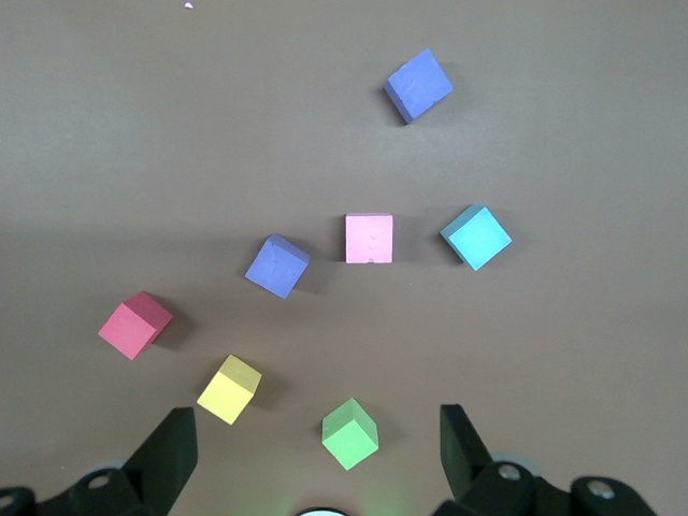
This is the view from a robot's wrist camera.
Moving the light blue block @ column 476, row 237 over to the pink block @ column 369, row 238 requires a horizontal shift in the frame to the left.
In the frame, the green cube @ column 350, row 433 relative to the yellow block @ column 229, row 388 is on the right.
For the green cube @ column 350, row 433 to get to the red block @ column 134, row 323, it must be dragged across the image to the left.
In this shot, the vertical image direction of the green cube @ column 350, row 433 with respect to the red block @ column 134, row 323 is down.
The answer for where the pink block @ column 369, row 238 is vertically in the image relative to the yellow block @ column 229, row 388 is up.
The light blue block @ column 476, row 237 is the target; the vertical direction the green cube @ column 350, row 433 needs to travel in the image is up.
